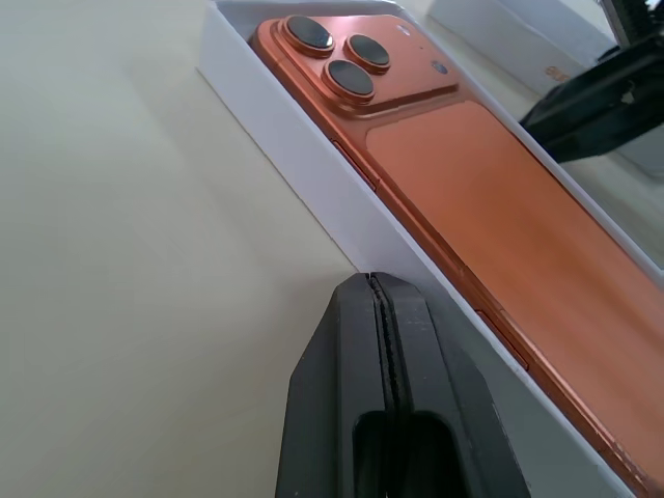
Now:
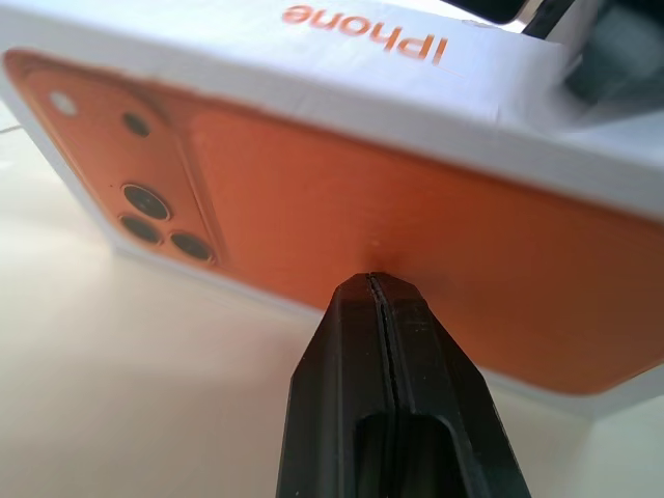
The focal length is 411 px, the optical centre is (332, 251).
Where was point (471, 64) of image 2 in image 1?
out of view
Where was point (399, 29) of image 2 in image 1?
out of view
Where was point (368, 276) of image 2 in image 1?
on the gripper
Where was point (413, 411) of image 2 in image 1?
on the gripper
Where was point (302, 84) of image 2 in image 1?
out of view
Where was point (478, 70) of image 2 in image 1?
out of view
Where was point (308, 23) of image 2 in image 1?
out of view
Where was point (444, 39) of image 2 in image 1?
out of view
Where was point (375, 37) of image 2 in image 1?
out of view
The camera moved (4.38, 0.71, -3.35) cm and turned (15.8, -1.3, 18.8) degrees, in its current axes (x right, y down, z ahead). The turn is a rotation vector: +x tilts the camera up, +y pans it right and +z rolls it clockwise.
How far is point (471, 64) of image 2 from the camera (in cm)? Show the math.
In image 1: out of view, so can't triangulate
Depth by eye ≈ 6.8 cm
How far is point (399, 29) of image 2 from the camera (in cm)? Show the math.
In image 1: out of view, so can't triangulate
Depth by eye ≈ 7.2 cm
